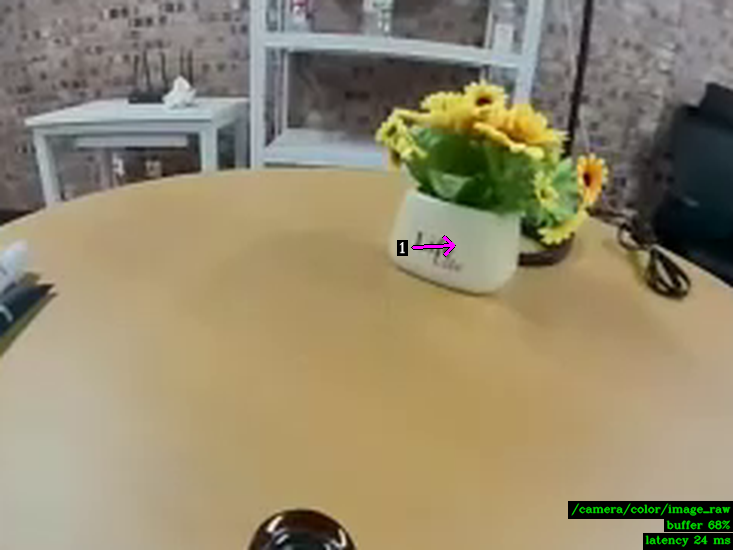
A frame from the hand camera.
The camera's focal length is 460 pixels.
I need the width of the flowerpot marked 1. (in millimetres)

73 mm

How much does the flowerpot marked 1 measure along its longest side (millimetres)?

127 mm

